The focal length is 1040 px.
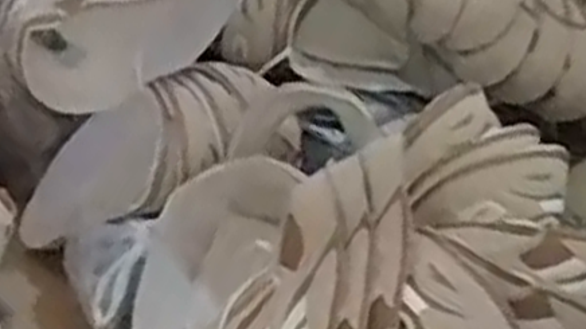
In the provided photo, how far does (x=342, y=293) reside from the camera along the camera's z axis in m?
0.796

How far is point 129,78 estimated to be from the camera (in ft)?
3.559

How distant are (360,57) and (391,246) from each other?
19.47 inches

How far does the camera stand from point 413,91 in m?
1.194

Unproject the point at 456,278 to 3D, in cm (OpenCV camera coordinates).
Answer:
(12.4, 8.7, 78.8)

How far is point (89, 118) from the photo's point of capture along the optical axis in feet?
3.610

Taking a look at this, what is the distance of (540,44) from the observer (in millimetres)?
1150

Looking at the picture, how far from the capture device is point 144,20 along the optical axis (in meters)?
1.037

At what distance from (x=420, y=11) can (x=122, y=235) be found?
0.417m

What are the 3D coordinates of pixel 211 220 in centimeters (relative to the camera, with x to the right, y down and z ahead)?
(-7.6, 5.3, 97.6)

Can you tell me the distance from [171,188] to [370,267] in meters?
0.307

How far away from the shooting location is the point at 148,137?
1.103 m

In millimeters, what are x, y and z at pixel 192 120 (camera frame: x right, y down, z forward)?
(-104, -46, 1081)

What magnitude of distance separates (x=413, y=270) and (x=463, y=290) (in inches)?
1.64

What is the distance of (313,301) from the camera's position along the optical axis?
807 mm

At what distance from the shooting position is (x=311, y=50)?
4.229 ft
